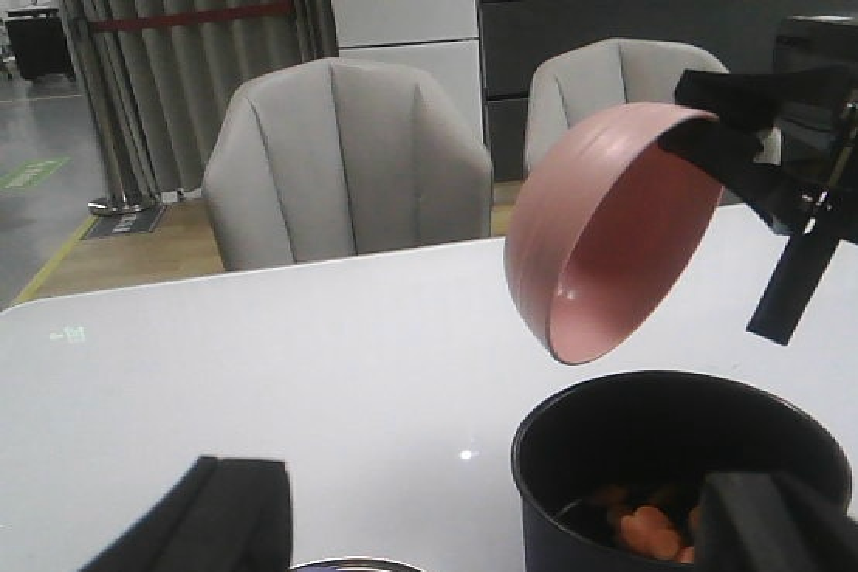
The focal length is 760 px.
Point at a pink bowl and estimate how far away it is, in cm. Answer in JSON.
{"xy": [604, 233], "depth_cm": 41.2}
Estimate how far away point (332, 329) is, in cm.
75.5
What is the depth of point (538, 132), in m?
1.324
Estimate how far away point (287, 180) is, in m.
1.324
